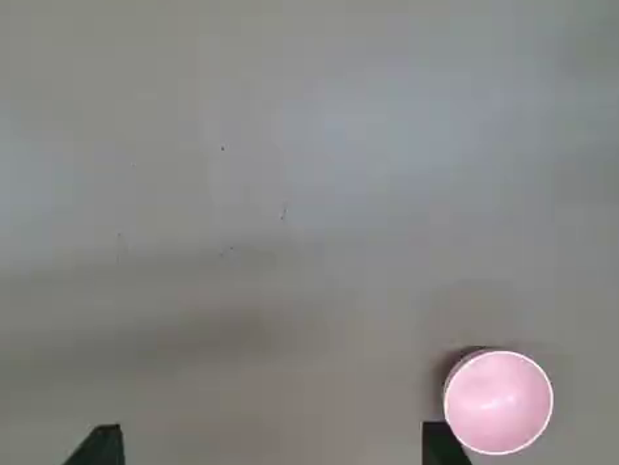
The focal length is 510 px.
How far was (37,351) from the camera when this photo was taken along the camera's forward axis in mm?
593

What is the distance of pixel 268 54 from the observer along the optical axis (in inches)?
21.91

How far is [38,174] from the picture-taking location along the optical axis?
0.571 m

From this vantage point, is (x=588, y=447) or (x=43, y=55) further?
(x=588, y=447)

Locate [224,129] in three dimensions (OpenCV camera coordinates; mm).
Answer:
(-94, -114, 565)

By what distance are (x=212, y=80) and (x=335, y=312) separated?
0.965ft

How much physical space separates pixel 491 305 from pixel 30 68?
1.912 ft

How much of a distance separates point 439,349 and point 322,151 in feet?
0.871

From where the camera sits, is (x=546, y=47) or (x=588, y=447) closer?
(x=546, y=47)

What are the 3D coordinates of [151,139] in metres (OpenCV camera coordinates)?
(-0.177, -0.103, 0.567)

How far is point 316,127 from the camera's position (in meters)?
0.565

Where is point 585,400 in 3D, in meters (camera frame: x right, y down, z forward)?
(0.328, 0.199, 0.594)

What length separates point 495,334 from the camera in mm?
587

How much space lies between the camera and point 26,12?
0.553 meters

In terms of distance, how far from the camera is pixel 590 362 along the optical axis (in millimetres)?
589

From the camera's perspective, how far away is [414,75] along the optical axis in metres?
0.558

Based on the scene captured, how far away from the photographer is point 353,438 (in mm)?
601

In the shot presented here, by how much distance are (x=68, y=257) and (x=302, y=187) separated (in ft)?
0.927

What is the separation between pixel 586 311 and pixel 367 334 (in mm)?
256

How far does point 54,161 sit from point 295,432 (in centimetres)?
42.1
